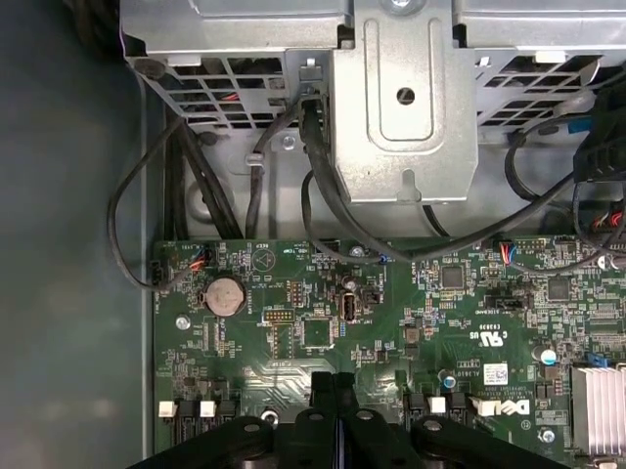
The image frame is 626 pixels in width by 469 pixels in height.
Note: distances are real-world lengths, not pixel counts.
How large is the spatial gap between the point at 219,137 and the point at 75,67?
0.09 metres

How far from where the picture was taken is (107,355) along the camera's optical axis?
6.58 inches

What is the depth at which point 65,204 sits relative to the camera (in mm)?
140

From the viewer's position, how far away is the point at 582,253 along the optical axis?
211 millimetres

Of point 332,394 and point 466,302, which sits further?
point 466,302

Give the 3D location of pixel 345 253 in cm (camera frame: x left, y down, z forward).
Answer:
(-1.9, 0.8, 21.1)

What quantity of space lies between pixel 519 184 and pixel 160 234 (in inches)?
7.64

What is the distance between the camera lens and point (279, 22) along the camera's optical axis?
0.13 meters

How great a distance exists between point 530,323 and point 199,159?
20.4 cm

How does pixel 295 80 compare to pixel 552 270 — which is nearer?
pixel 295 80

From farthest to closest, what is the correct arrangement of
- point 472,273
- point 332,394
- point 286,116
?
1. point 472,273
2. point 286,116
3. point 332,394

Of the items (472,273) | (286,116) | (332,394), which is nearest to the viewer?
(332,394)

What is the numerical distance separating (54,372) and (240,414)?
0.10 meters

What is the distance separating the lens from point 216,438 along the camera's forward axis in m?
0.10

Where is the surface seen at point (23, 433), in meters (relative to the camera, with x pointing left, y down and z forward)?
(0.088, 0.060, 0.118)

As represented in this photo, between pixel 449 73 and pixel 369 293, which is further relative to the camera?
pixel 369 293

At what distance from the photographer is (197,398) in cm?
20.7

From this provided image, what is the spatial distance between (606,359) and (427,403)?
0.10 meters

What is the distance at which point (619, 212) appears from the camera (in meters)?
0.20

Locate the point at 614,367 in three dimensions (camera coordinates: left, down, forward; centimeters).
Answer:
(-16.2, 6.9, 20.4)

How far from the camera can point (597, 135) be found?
0.16 meters

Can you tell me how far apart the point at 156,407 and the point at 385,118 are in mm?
185

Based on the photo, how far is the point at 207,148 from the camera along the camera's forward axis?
230mm
